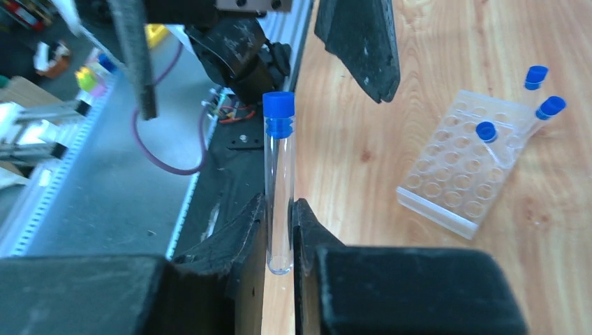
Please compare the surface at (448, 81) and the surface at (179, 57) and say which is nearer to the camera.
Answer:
the surface at (448, 81)
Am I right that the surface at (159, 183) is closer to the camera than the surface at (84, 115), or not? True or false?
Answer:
true
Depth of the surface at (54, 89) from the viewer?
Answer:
approx. 300.5 cm
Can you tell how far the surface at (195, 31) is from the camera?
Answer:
approx. 34.5 cm
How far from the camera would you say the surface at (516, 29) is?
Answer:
approx. 36.0 cm
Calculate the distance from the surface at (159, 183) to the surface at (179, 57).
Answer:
approx. 30.3 cm
